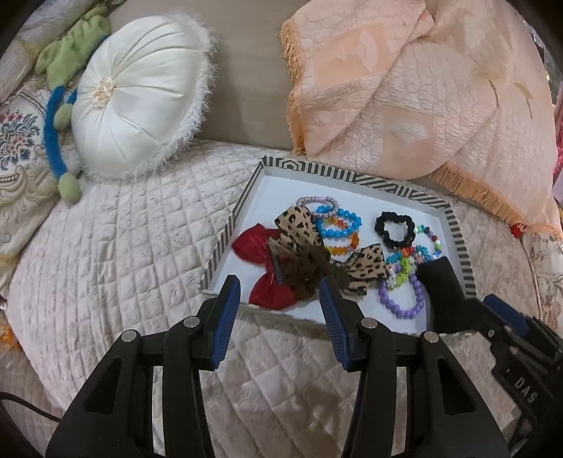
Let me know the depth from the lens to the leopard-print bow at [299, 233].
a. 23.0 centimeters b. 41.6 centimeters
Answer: a
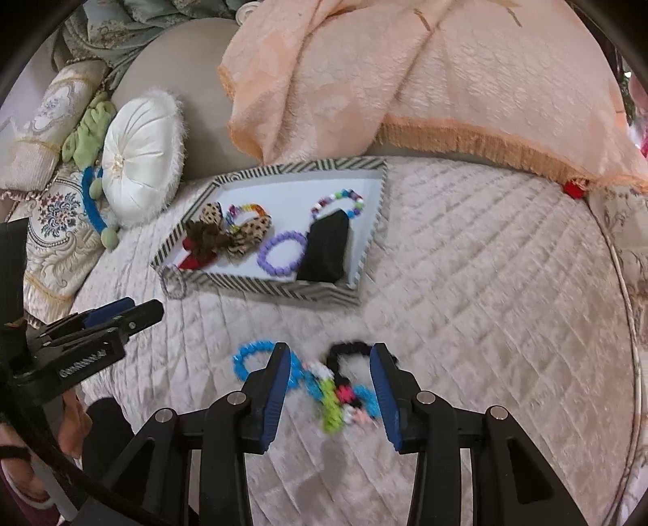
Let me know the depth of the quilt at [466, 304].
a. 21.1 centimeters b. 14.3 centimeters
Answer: a
